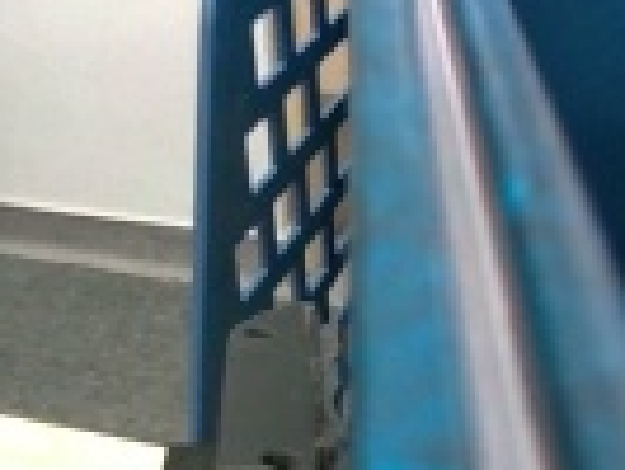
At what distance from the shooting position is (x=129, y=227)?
1.74m

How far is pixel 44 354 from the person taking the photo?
1547mm

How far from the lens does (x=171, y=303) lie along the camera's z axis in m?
1.65

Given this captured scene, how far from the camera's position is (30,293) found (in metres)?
1.70

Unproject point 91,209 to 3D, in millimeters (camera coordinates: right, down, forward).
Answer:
(-380, -42, 1755)

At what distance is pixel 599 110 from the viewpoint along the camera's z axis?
0.24 metres

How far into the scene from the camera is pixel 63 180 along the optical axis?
1742 mm

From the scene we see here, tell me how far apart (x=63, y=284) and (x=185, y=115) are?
375mm

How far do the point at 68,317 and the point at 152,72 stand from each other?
0.41m

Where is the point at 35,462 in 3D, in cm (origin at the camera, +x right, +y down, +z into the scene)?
(-12.8, 10.5, 46.0)

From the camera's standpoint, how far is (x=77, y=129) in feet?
5.49

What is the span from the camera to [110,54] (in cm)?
157.6

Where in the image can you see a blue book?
[491,462]

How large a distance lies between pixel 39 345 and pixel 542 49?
1426 mm
